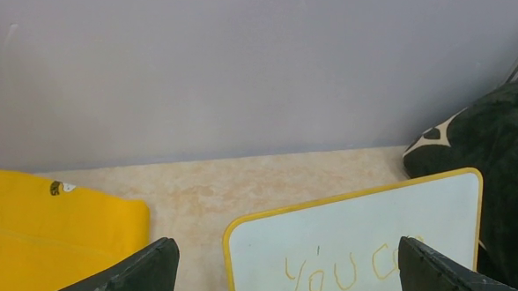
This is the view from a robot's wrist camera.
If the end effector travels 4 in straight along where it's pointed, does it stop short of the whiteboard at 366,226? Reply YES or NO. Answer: YES
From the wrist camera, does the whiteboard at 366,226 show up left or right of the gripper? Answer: Right for the whiteboard at 366,226.
